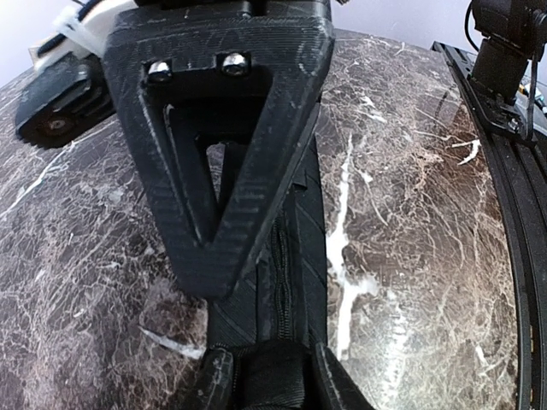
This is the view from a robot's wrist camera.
The range from the camera to the spot at column 70, row 159 is 19 centimetres.
The scene depth at the spot at column 443, row 279 is 13 centimetres.
In the depth comparison of the spot at column 383, row 85 and the spot at column 110, row 166, the closer one is the spot at column 110, row 166.
The spot at column 70, row 159 lies at a distance from the spot at column 443, row 279 of about 26 centimetres.
Going straight from the spot at column 383, row 85 to the spot at column 368, row 377 covers 27 centimetres.
The spot at column 461, row 190 sits 17 centimetres from the camera.
Relative to the camera, the spot at column 91, row 157 is deeper than the spot at column 368, row 377 by 9 centimetres.
The distance of the spot at column 461, row 190 from the spot at column 110, row 166 is about 24 centimetres.
